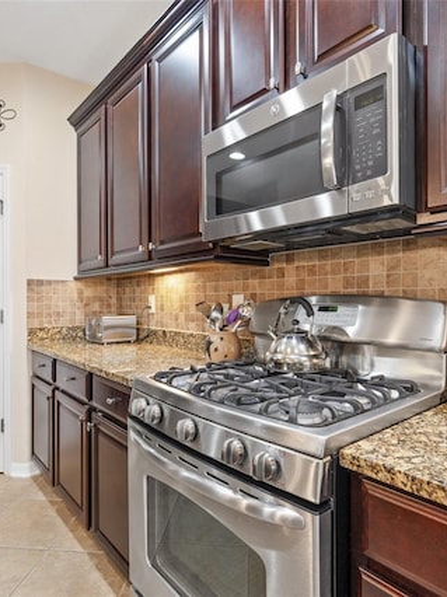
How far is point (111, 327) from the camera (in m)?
2.81
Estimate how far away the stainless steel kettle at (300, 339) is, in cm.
142.6
